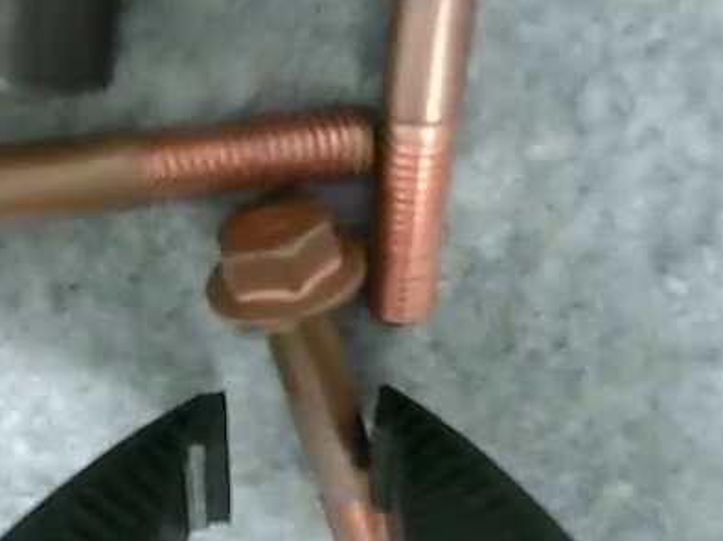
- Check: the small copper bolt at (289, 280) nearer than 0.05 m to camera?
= No
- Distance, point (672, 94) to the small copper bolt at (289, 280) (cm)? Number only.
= 5.6
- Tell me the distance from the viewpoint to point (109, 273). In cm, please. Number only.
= 11.1
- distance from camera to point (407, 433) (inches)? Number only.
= 4.4
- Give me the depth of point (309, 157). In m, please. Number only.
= 0.100
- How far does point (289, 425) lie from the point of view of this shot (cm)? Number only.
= 12.8
